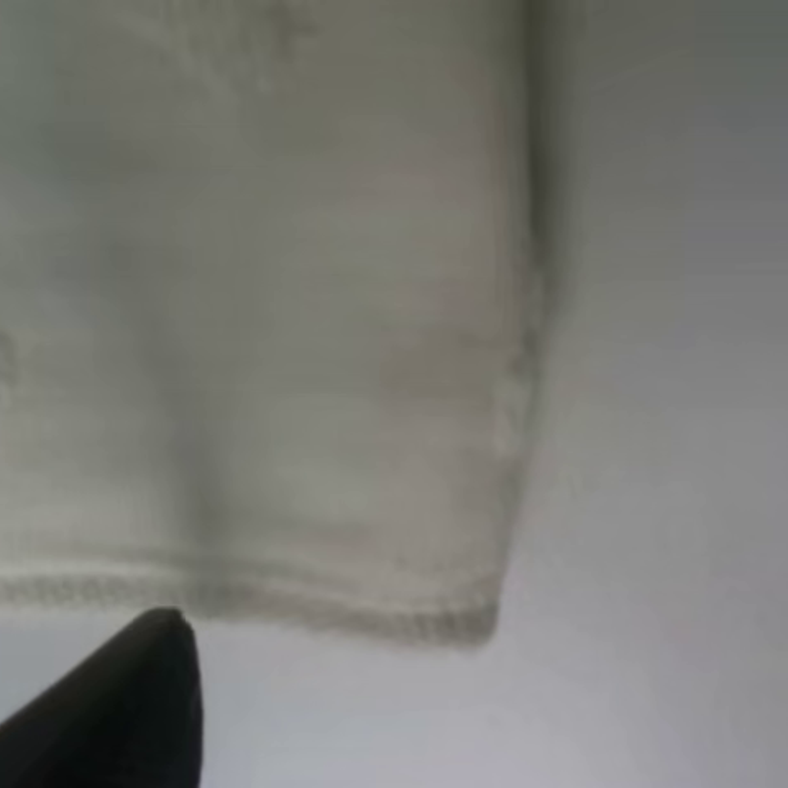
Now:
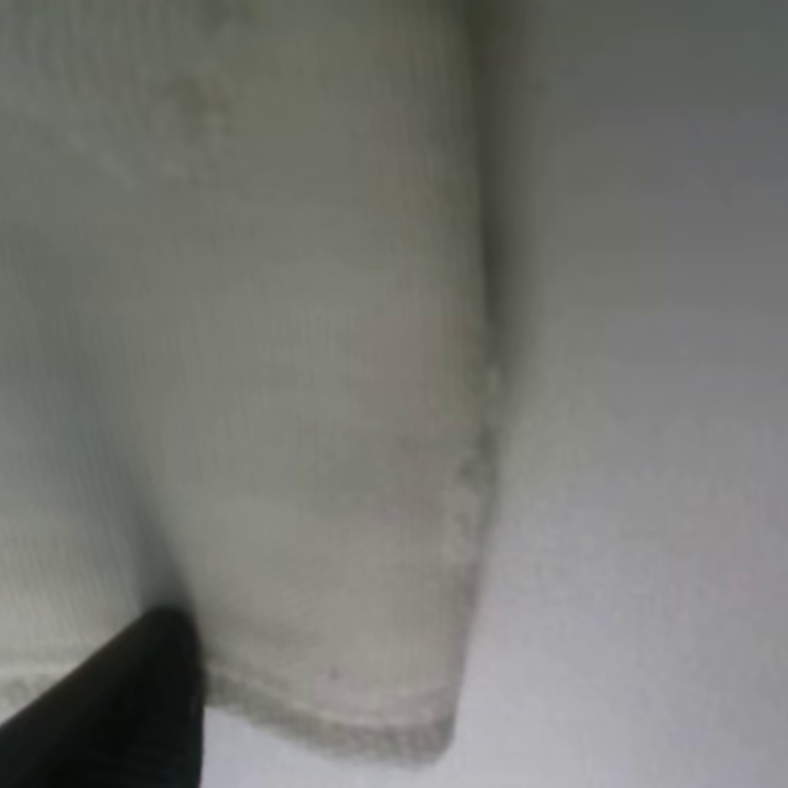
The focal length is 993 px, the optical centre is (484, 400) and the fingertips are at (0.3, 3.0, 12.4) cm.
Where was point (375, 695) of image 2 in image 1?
[435, 581]
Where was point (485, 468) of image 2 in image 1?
[530, 365]
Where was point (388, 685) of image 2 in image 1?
[447, 570]
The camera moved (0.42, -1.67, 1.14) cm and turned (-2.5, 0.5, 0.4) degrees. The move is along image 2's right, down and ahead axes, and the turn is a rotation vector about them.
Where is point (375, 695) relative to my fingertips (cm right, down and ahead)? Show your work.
Match in image 1: (435, 581)
Lens distortion: small
With the camera's turn undone = (435, 581) rotated by (2.5, -0.5, -0.4) degrees = (428, 537)
Parallax in y = 537 − 695 = -158 px
Pixels from centre = 537 − 400 = 137 px
Depth = (focal length × move down − pixels from centre × move ahead) / parallax = (993 × (-1.67) − 137 × 1.14) / (-158) = (-1658.31 − 156.18) / (-158) = -1814.49 / (-158) = 11.5 cm
Right of the camera = (x − centre x) × depth / focal length = (375 − 484) × 11.5 / 993 = -1.3 cm
Down from the camera = (y − centre y) × depth / focal length = (695 − 400) × 11.5 / 993 = 3.4 cm
From the fingertips = (right, down, depth) − fingertips = (-1.3, 3.4, 11.5) − (0.3, 3.0, 12.4) = (-1.6, 0.4, -0.9) cm
If I closed now, would that point be between the fingertips? yes
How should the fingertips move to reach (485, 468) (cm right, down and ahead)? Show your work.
Match in image 1: (530, 365)
Lens distortion: small
With the camera's turn undone = (530, 365) rotated by (2.5, -0.5, -0.4) degrees = (521, 321)
Parallax in y = 321 − 468 = -147 px
Pixels from centre = 321 − 400 = -79 px
Depth = (focal length × move down − pixels from centre × move ahead) / parallax = (993 × (-1.67) − (-79) × 1.14) / (-147) = (-1658.31 − (-90.06)) / (-147) = -1568.25 / (-147) = 10.7 cm
Right of the camera = (x − centre x) × depth / focal length = (485 − 484) × 10.7 / 993 = 0.0 cm
Down from the camera = (y − centre y) × depth / focal length = (468 − 400) × 10.7 / 993 = 0.7 cm
From the fingertips = (right, down, depth) − fingertips = (0.0, 0.7, 10.7) − (0.3, 3.0, 12.4) = (-0.3, -2.3, -1.7) cm
If I closed now, would that point be between the fingertips? no
